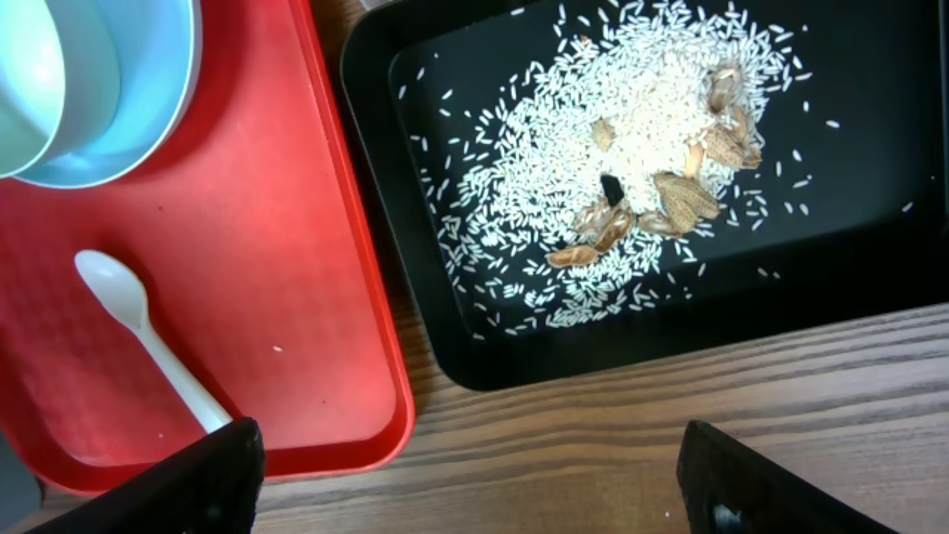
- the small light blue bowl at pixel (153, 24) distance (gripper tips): 27.4 cm
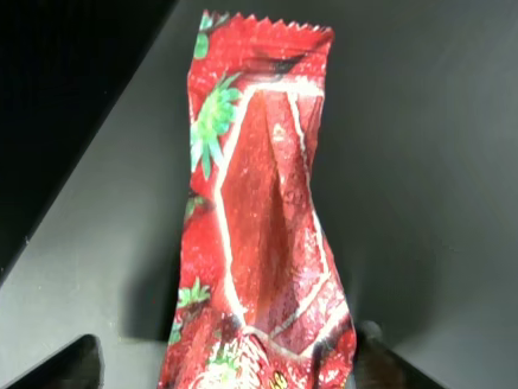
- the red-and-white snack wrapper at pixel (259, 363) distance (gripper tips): 0.9 cm
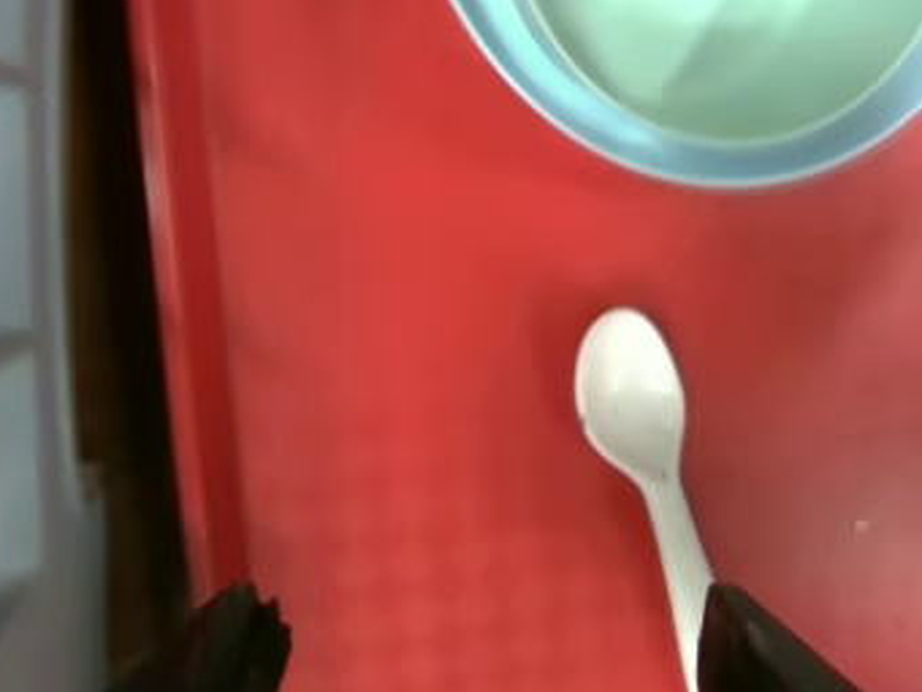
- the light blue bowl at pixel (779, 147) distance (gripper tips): 20.3 cm
